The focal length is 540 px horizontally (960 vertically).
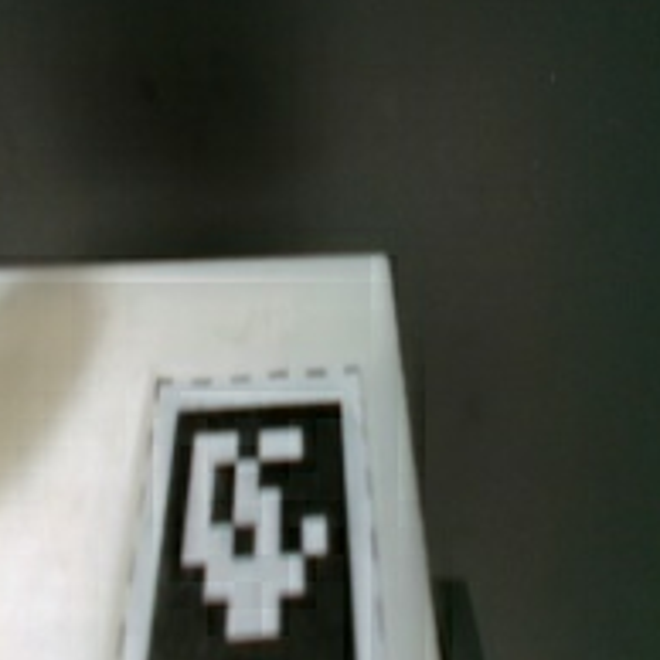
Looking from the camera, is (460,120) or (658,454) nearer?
(460,120)

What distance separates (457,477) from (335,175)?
0.09 metres

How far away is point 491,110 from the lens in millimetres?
150

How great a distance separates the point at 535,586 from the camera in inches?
9.35

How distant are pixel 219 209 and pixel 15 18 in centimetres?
5.5

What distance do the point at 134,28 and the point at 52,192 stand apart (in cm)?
3.7

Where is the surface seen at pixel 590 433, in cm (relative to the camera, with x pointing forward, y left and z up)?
(20.3, -9.7, -2.2)

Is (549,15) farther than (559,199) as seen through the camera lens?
No

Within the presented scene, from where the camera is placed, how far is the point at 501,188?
15.9 cm

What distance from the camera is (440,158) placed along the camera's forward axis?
154mm

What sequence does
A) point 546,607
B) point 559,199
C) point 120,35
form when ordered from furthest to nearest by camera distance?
point 546,607, point 559,199, point 120,35

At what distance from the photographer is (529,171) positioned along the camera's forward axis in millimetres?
158

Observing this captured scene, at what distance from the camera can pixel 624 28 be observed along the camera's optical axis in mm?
144

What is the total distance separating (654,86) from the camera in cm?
15.1

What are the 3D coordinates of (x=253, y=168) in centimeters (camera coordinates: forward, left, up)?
(15.0, 2.1, 2.5)

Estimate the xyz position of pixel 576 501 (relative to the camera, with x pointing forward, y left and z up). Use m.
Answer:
(0.217, -0.099, -0.039)

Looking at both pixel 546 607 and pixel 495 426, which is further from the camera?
pixel 546 607

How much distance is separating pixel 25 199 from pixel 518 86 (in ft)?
0.45

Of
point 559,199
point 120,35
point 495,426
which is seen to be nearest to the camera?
point 120,35

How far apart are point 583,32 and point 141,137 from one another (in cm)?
11.8

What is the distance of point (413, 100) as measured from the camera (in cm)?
14.7

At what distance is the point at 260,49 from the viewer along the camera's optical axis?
13.7cm

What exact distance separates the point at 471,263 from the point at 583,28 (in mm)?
47
